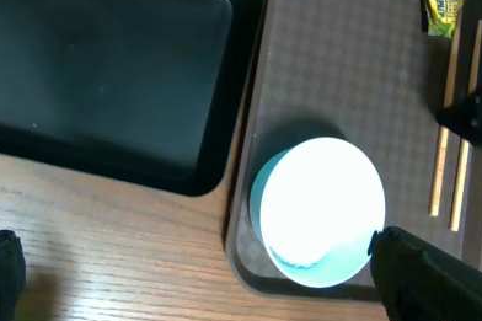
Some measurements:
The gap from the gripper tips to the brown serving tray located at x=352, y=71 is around 34.6 cm.
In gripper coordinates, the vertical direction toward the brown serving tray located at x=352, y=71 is down.
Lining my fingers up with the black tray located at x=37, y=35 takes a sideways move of 12.0 cm left.
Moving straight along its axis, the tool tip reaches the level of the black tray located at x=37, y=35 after 22.7 cm.
